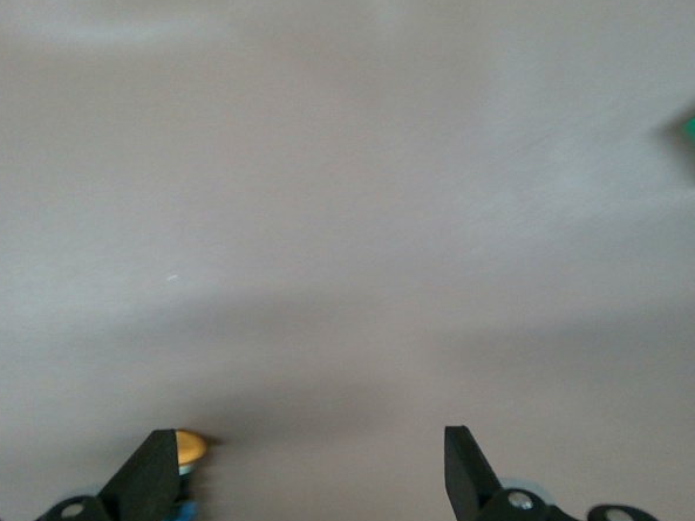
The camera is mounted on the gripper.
<question>Which one is more distant from the lens: the spot at pixel <75, 515> or the button located at <191, 448>?</question>
<answer>The button located at <191, 448>.</answer>
<question>If I'm looking through this camera, how far away is the spot at pixel <324, 155>?</question>
<answer>Approx. 33.4 cm.</answer>
<question>What's the depth of the spot at pixel <424, 444> in this frame?</question>
<answer>Approx. 33.1 cm.</answer>
